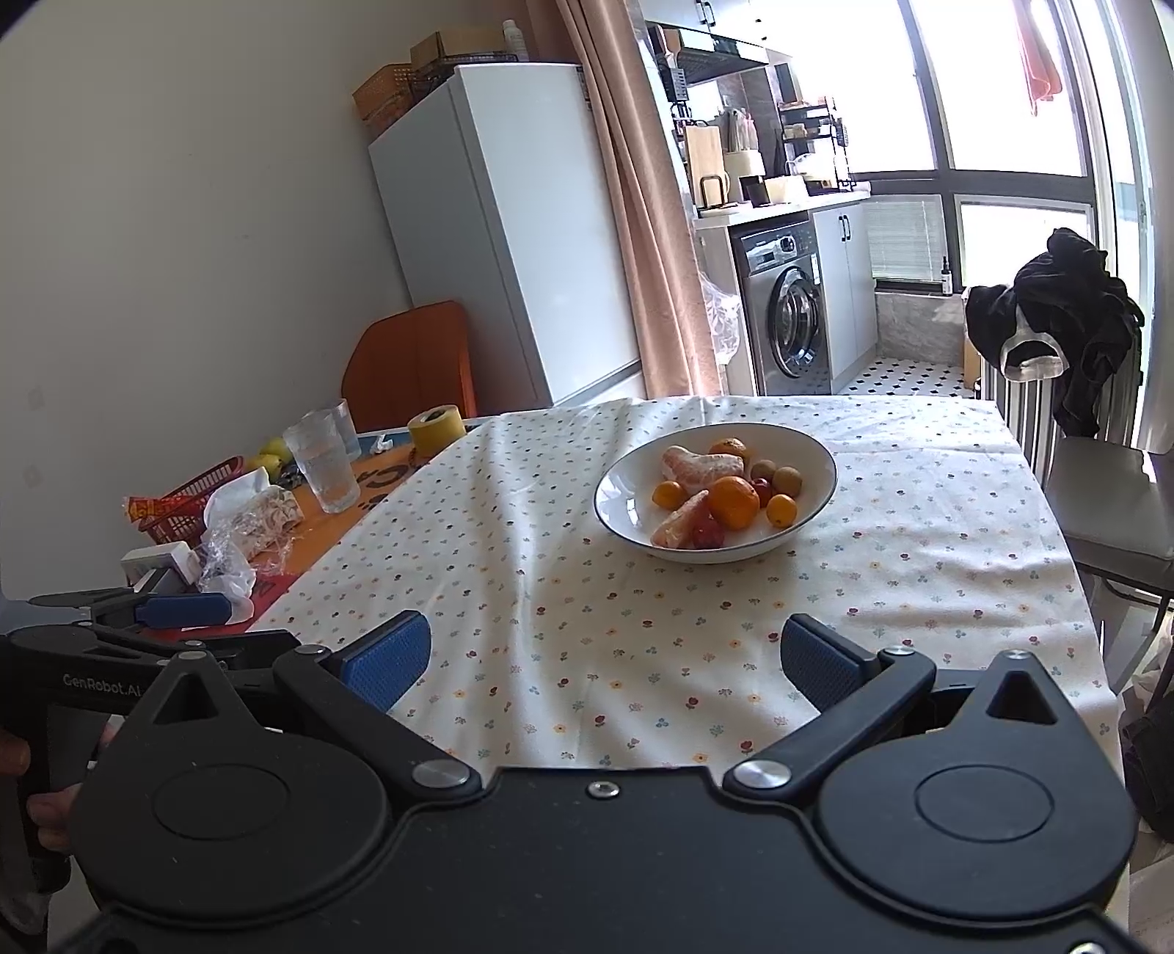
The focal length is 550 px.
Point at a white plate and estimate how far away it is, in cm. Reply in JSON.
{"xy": [625, 508], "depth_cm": 48.2}
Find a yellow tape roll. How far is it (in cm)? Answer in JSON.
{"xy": [434, 428], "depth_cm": 75.9}
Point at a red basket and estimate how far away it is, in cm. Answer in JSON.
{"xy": [177, 525], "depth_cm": 66.5}
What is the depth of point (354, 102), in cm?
121.7
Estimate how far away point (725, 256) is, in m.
1.660
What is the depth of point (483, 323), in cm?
131.7
